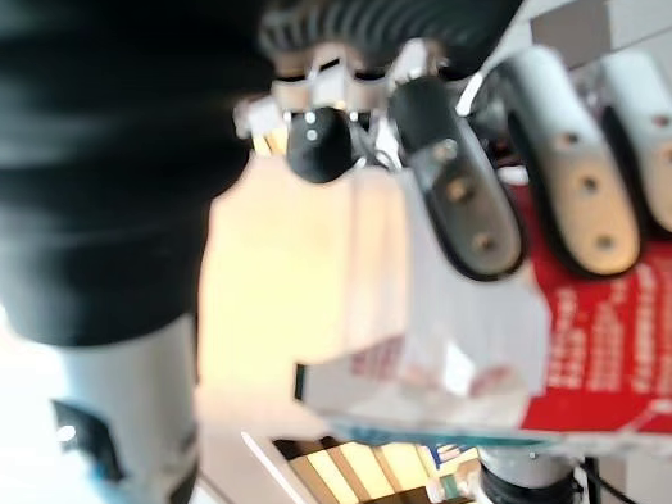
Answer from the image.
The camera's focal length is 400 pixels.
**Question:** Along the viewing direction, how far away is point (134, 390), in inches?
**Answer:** 2.8 inches

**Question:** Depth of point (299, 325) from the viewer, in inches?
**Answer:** 3.9 inches

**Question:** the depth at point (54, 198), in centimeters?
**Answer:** 5.1 centimeters

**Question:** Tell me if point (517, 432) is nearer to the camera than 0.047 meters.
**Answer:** No

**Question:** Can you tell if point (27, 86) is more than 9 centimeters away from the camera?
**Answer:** No

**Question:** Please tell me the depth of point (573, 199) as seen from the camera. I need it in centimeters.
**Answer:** 9.2 centimeters

